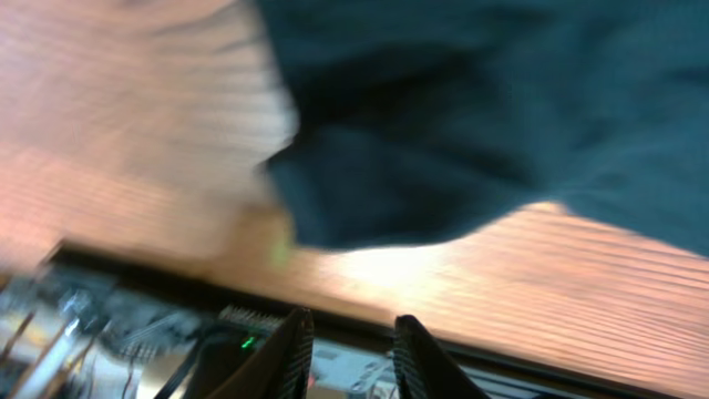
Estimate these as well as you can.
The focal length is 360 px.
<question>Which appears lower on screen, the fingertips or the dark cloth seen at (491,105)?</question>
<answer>The fingertips</answer>
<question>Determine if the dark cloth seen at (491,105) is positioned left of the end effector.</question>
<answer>No</answer>
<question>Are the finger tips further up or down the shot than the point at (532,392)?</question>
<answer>Up</answer>
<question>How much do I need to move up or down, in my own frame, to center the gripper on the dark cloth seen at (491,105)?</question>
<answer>Up: 4.2 cm</answer>
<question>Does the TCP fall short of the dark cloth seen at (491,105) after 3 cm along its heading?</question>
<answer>Yes</answer>
